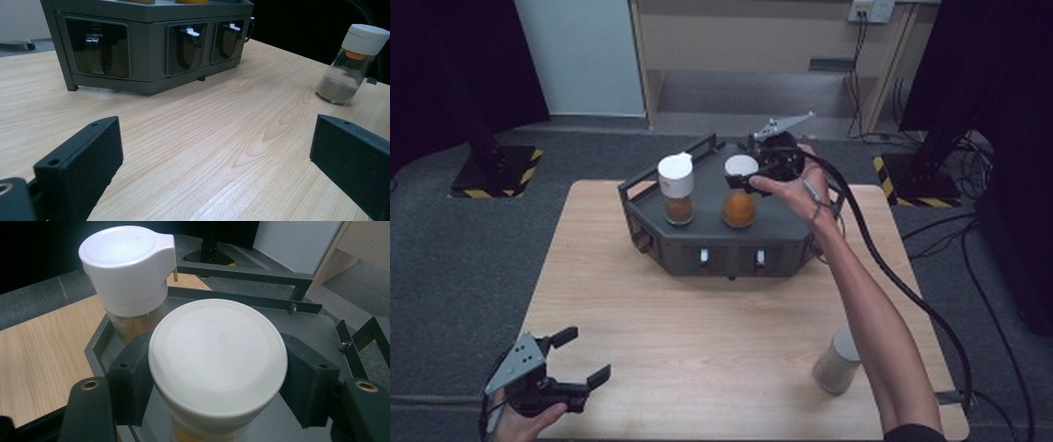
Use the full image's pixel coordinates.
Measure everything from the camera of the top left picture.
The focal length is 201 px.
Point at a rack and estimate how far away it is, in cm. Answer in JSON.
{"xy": [152, 41], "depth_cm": 32.1}
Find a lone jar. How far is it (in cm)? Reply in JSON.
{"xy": [351, 64], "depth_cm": 39.5}
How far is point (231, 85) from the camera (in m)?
0.46
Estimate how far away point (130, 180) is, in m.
0.23
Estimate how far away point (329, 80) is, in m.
0.43
